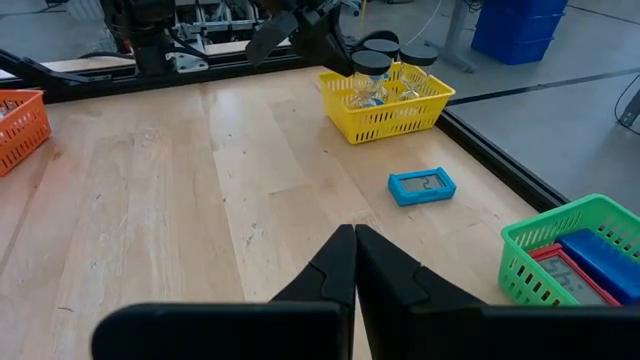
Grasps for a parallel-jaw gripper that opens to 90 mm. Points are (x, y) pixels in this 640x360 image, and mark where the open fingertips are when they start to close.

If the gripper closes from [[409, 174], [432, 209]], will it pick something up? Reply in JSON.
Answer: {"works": true}

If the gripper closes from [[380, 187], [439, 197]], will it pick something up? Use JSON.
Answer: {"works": false, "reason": "finger_hits_object"}

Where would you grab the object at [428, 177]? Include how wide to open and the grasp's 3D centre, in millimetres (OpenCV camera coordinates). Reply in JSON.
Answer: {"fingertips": [[415, 168], [443, 211]], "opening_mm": 70, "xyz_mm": [115, 9, 353]}

